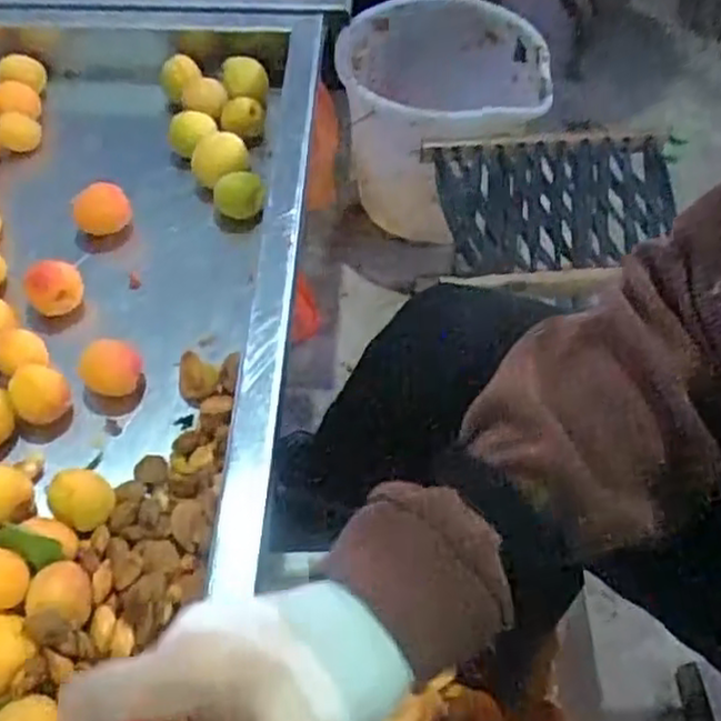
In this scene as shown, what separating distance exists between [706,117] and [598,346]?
1238mm

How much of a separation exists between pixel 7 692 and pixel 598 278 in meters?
0.61

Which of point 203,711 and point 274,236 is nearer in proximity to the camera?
point 203,711

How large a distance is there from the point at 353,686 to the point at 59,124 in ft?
1.86

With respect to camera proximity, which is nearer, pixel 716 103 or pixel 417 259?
pixel 417 259

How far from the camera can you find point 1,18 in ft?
2.28

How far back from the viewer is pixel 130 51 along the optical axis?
70.2cm

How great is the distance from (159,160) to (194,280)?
0.411 ft

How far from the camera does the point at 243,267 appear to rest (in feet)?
1.94

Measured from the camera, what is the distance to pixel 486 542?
32.1 centimetres

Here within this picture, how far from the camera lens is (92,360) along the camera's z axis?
19.80 inches

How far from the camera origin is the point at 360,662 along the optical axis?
286 mm

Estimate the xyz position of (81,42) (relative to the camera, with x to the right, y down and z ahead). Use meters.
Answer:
(-0.246, -0.281, 0.692)

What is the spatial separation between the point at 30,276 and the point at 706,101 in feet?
4.15

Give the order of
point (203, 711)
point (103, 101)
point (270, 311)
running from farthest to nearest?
point (103, 101) → point (270, 311) → point (203, 711)

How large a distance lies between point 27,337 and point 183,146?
220mm

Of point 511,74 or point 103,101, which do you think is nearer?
point 103,101

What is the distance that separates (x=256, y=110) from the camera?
66.3cm

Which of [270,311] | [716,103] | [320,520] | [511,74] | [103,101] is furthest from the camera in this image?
[716,103]

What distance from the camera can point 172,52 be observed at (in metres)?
0.70

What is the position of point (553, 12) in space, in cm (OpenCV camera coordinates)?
(34.9, -62.7, 140.1)

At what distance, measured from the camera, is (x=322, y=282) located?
41.86 inches

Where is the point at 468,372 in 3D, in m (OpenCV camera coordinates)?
(0.108, 0.012, 0.784)
